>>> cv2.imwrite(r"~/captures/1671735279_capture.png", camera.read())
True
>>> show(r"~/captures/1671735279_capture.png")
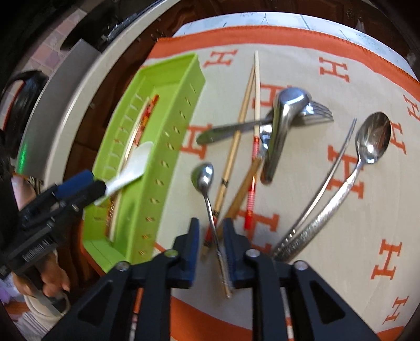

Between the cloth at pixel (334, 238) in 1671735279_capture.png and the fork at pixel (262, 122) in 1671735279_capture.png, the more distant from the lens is the fork.
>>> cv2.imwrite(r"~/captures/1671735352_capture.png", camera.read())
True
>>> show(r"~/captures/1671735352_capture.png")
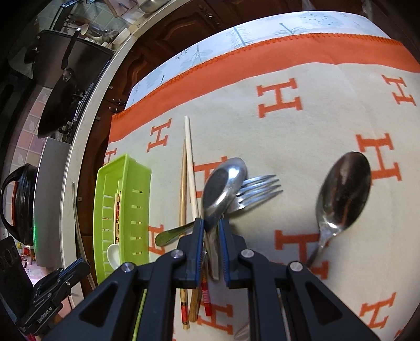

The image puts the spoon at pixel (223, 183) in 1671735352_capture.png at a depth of 13.2cm.
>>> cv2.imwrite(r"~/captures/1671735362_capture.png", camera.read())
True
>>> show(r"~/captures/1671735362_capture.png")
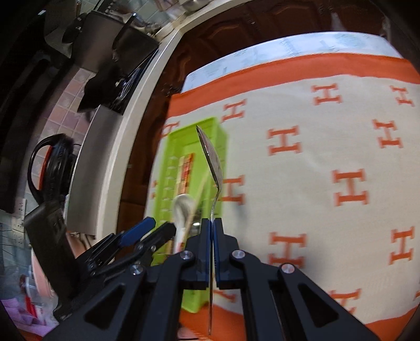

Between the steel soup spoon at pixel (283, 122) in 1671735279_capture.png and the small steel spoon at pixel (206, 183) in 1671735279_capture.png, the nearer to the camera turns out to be the steel soup spoon.
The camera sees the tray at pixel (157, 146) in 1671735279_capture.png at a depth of 14.7cm.
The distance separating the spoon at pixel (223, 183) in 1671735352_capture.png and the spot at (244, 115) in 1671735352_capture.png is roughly 7.9cm.
